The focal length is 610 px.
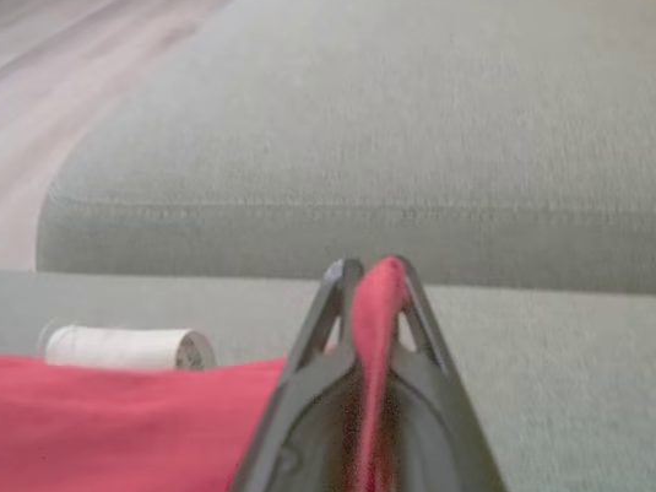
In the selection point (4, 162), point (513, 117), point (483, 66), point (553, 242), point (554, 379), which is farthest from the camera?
point (4, 162)

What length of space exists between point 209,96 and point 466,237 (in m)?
0.243

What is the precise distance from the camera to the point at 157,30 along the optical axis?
190.9cm

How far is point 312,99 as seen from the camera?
451mm

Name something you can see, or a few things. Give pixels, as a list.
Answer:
- small white roll [128, 346]

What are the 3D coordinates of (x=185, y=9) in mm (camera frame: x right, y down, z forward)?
(-486, -814, 2075)

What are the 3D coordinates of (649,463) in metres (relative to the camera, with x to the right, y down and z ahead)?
(0.096, 0.065, 0.176)

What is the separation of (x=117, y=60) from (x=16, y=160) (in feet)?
1.835

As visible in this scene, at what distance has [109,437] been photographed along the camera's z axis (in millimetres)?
186

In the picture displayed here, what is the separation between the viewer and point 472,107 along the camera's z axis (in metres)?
0.420

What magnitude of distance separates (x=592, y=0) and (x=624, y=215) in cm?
33.9

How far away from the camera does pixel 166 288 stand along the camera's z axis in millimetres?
293

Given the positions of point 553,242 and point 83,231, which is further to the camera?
point 83,231

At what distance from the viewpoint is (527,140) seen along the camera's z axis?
388 mm

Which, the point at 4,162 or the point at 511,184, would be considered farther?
the point at 4,162

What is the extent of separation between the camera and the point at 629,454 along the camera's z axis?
0.180 metres

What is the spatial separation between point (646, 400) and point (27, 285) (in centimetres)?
27.7

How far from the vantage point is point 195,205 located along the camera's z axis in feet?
1.340
